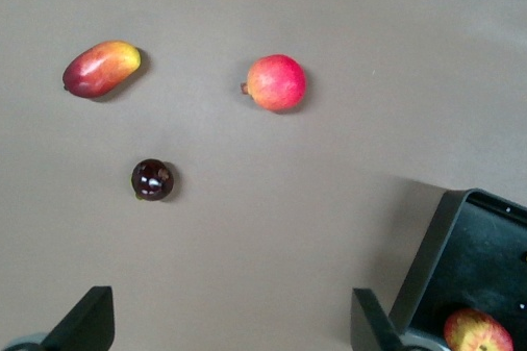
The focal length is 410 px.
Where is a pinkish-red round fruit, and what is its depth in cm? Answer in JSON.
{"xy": [276, 83], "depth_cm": 51.8}
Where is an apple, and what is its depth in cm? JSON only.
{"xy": [477, 339], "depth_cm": 48.6}
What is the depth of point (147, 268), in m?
0.621
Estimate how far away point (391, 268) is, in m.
0.566
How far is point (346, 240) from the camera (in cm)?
57.4
